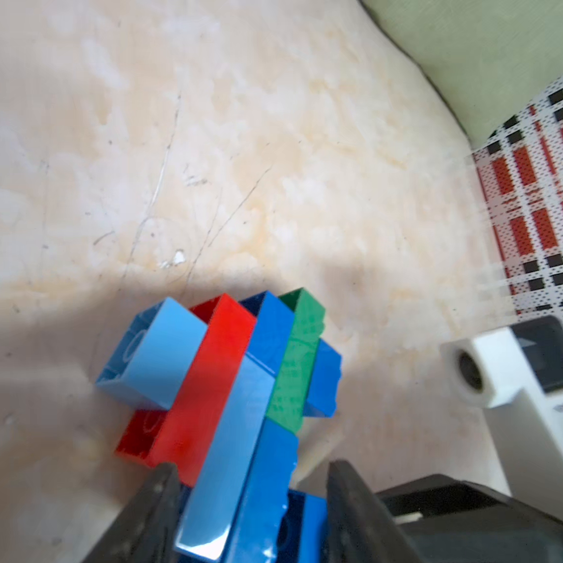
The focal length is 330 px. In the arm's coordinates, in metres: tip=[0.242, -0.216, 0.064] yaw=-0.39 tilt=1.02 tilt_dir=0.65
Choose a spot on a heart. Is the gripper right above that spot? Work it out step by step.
Heart: at (234, 388)
Where the gripper would land: (206, 471)
Error right in the image: about 0.011 m
Error up in the image: about 0.026 m
Image right, in the arm's axes = (cos(yaw), sin(yaw)) = (cos(-0.39), sin(-0.39)) = (0.925, -0.380)
Image up, in the arm's axes = (-sin(yaw), cos(yaw)) = (0.380, 0.925)
Move = error right * image right + error up * image up = 0.011 * (0.925, -0.380) + 0.026 * (0.380, 0.925) = (0.020, 0.020) m
New position = tip + move = (0.242, -0.216) + (0.020, 0.020) = (0.262, -0.196) m
Length of the move = sqrt(0.020^2 + 0.020^2) = 0.028 m
Lined up (within 0.02 m)? 0.028 >= 0.02, so no
